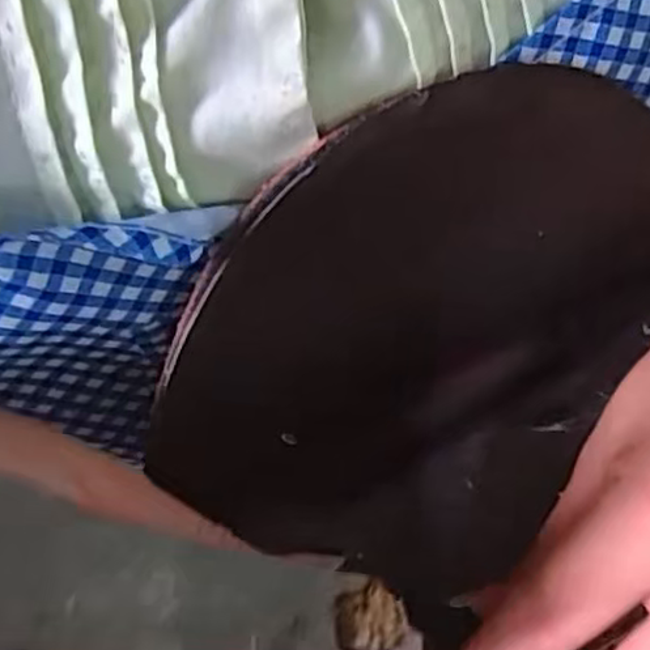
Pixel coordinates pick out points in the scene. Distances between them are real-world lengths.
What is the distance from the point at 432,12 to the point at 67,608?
122 mm

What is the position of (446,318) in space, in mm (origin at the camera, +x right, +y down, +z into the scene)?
(31, -2, 216)

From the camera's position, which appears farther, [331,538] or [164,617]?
[331,538]

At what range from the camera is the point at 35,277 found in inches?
6.48

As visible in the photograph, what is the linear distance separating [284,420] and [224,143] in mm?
82

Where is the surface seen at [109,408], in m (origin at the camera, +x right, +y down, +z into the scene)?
(-0.056, 0.022, 0.223)

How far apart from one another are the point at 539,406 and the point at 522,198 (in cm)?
7.3

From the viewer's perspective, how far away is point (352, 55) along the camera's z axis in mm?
164

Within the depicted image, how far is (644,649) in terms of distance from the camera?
0.554 feet

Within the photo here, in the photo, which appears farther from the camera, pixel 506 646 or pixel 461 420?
pixel 461 420

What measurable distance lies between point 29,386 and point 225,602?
9.3 cm

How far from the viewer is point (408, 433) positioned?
0.761 ft

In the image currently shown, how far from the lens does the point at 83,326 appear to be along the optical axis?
18.4 cm

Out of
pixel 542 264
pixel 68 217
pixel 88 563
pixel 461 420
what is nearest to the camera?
pixel 88 563

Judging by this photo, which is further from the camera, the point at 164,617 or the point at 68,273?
the point at 68,273

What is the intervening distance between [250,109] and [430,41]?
3.8cm

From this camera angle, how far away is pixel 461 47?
0.167 meters

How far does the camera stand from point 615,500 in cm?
17.3

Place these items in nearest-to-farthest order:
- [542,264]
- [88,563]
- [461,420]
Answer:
[88,563]
[542,264]
[461,420]

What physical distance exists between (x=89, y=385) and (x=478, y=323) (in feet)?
0.328

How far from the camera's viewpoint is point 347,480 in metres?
0.231

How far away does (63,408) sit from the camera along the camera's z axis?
0.711 ft

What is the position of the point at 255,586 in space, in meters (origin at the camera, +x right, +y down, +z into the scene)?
(-0.012, 0.044, 0.141)
